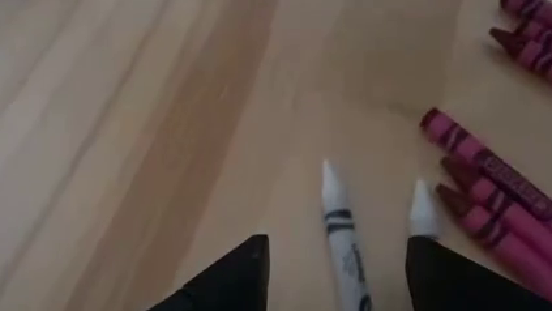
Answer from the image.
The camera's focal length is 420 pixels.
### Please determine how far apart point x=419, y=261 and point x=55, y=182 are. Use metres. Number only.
0.121

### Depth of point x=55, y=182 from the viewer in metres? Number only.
0.147

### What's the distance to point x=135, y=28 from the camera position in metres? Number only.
0.179

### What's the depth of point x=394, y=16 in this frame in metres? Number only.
0.171

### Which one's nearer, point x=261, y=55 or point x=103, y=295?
point x=103, y=295

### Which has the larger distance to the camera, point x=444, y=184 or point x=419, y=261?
point x=444, y=184

